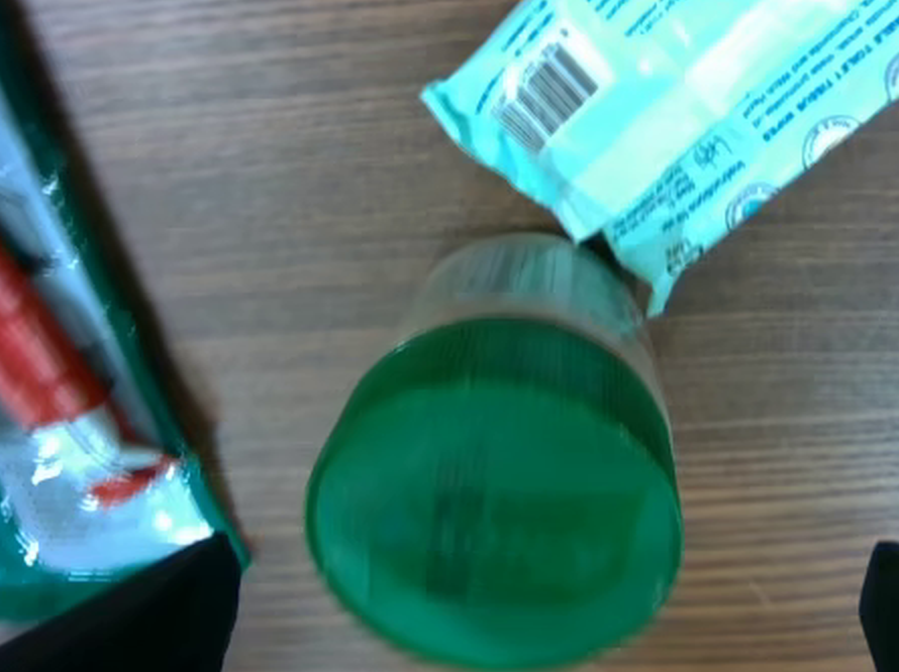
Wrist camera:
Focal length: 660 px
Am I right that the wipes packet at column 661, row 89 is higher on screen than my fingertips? yes
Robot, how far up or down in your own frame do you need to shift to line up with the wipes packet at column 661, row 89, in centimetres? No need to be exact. 6 up
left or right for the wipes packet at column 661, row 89 right
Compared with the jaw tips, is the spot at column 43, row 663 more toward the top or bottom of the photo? bottom
